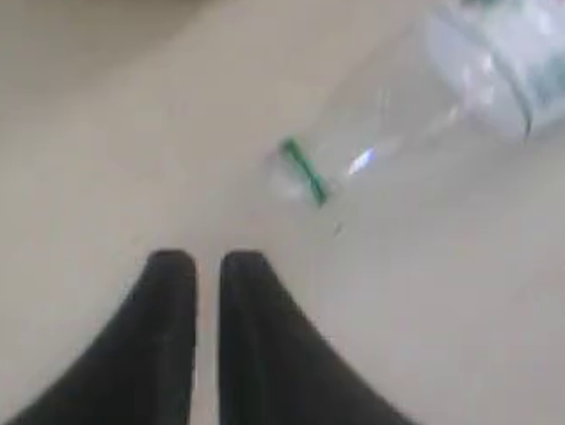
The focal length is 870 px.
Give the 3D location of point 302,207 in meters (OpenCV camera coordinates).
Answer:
(0.010, -0.003, 0.413)

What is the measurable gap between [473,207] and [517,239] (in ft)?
0.077

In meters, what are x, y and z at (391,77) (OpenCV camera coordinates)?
(0.055, -0.068, 0.441)

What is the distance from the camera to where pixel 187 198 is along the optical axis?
0.420 meters

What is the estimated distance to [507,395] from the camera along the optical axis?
37.0 centimetres

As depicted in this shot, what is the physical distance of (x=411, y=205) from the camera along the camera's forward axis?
409 mm

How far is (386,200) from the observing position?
1.347 feet

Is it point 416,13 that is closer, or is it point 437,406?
point 437,406

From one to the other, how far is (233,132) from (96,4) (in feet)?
0.391

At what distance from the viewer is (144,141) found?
0.436 m

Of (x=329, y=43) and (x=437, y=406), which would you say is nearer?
(x=437, y=406)

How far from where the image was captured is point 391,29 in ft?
1.489

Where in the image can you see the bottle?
(532, 54)

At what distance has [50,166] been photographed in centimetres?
43.5

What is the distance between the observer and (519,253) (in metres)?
0.394

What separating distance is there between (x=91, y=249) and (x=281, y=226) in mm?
91
